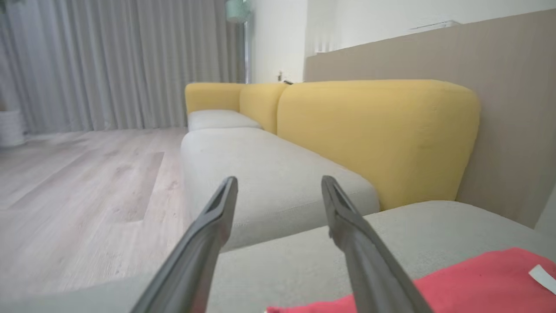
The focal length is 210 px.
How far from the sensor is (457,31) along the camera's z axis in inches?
29.36

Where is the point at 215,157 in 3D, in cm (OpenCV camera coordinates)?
(-24.4, -3.4, 83.3)

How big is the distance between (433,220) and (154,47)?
353.7 cm

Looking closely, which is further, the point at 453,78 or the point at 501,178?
the point at 453,78

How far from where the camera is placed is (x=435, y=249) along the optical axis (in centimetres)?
35.3

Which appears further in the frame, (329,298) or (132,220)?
(132,220)

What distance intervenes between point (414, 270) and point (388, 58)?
1.058 m

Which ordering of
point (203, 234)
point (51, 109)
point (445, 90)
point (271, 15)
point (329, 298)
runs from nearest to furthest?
point (203, 234) → point (329, 298) → point (445, 90) → point (271, 15) → point (51, 109)

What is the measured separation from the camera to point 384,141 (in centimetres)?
72.2

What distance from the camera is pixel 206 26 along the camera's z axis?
2.955 metres

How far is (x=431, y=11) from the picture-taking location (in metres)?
1.046

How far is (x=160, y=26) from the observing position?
2751mm

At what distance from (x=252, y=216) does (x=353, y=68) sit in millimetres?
1147

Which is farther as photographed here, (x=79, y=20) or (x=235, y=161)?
(x=79, y=20)

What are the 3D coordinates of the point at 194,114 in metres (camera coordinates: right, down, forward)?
(-0.840, -0.516, 2.127)

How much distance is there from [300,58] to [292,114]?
28.65 inches

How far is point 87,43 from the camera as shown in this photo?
98.94 inches

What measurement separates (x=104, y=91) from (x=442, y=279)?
12.152 ft

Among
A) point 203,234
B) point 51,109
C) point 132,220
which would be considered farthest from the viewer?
point 51,109

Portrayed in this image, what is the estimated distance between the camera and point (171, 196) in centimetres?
124.9

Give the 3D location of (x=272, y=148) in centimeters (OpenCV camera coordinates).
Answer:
(-2.4, -7.8, 95.2)

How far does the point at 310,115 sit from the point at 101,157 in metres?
1.864

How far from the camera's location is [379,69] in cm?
109.1
